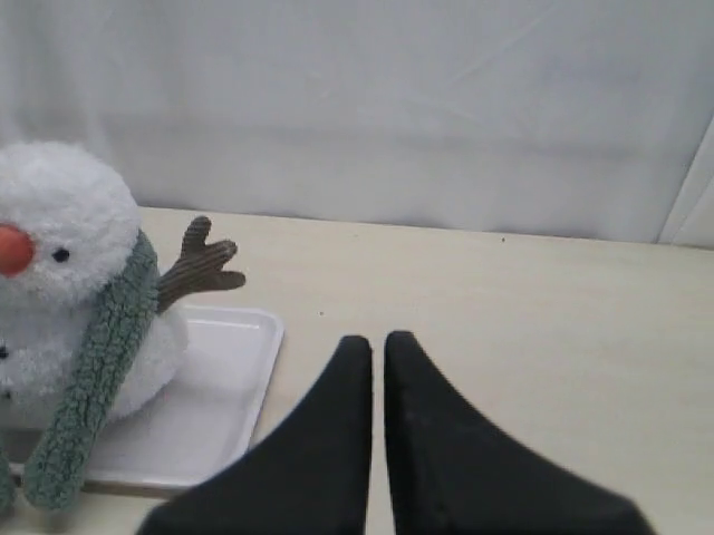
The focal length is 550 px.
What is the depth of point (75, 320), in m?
0.32
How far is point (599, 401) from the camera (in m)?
0.44
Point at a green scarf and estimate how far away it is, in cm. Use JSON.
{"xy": [125, 309], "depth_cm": 32.3}
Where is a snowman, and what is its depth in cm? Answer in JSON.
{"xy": [95, 339], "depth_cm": 31.0}
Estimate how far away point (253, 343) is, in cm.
47.4
